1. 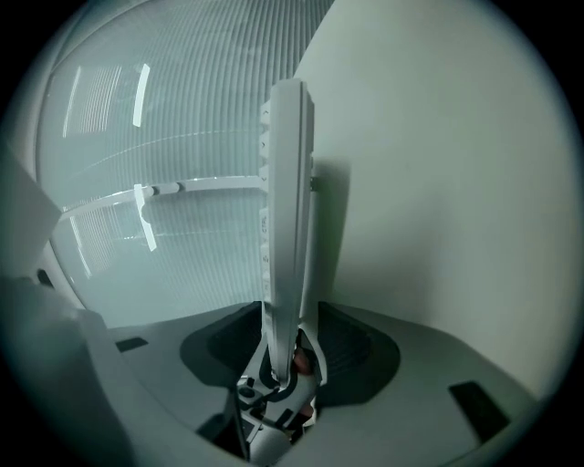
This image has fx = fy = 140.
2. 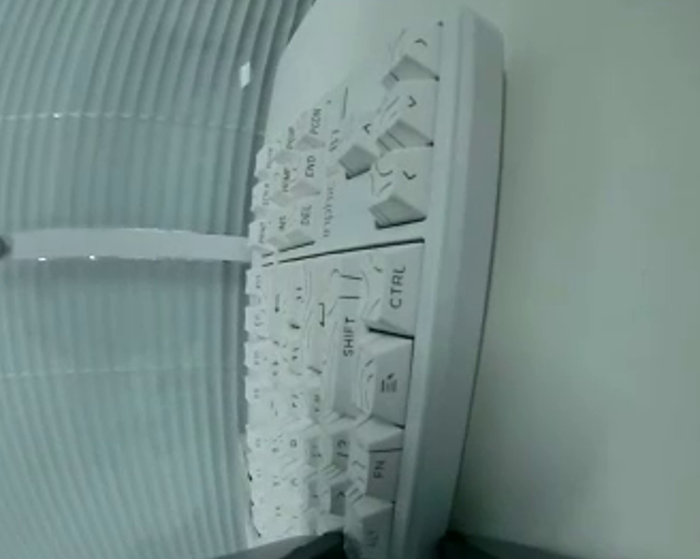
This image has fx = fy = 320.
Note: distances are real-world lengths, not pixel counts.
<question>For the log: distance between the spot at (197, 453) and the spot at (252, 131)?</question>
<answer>432 mm</answer>
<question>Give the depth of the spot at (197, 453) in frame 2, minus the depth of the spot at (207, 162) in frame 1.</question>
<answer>52 mm</answer>
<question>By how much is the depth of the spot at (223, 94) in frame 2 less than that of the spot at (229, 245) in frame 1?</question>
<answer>60 mm</answer>
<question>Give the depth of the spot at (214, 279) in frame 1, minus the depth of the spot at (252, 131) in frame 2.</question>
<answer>72 mm</answer>
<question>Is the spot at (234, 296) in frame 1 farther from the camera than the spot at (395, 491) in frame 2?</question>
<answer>Yes</answer>
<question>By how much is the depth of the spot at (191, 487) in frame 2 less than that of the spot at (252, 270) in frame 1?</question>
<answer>115 mm</answer>
